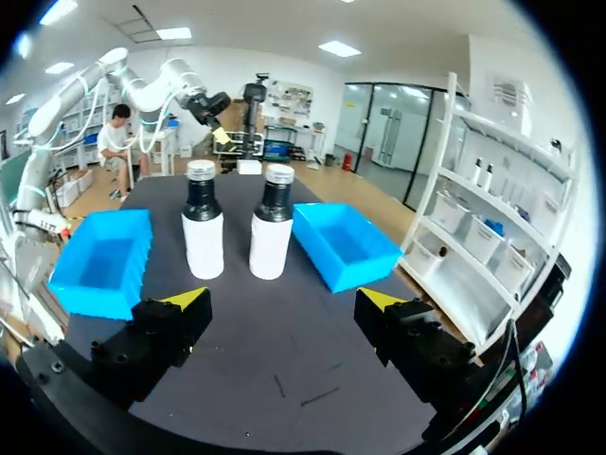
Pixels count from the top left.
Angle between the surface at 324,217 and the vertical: 7°
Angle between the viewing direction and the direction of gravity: 59°
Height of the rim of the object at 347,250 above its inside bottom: 69 millimetres
